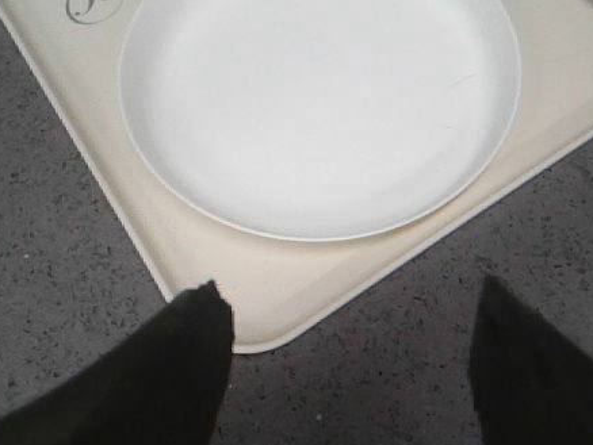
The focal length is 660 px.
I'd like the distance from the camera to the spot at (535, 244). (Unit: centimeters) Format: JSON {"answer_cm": 28}
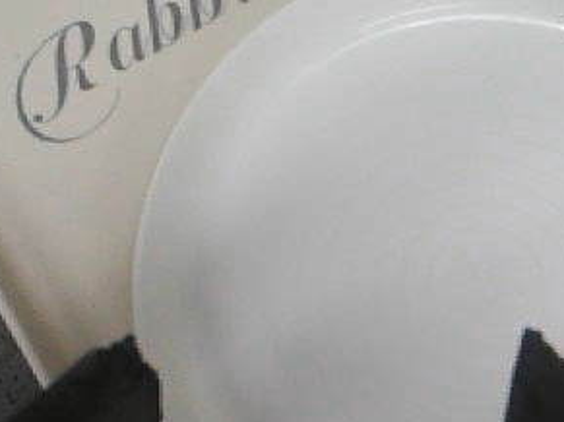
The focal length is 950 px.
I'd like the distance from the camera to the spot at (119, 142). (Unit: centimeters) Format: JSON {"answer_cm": 27}
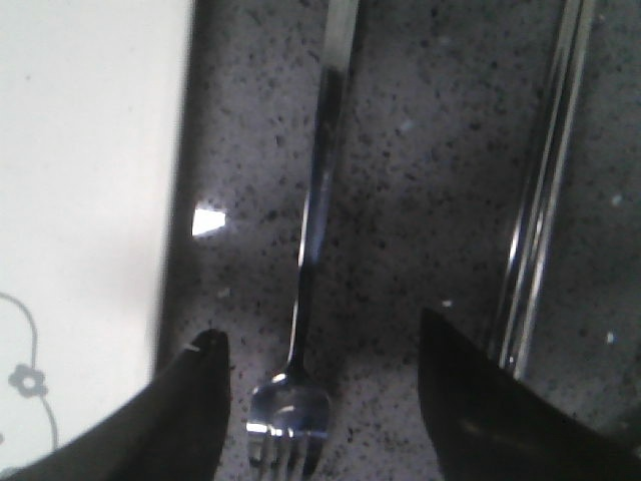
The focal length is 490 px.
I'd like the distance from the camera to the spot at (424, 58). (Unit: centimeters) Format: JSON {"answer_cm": 14}
